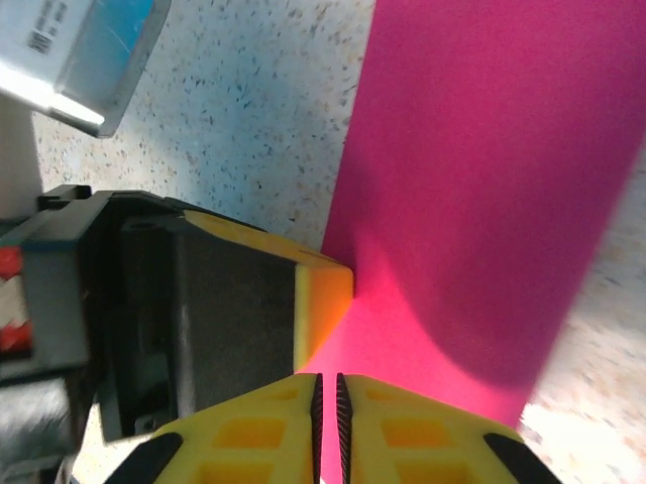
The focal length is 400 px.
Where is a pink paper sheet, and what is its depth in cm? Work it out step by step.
Location: (499, 118)
Endpoints: (342, 168), (603, 224)
Size in pixels = sqrt((603 - 342)^2 + (224 - 168)^2) = 267 px
Actual size: about 8.2 cm
Distance = focal length * actual size / size in pixels = 400 * 8.2 / 267 = 12.3 cm
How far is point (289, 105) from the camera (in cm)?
15.3
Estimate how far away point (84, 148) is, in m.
0.23
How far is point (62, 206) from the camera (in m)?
0.12
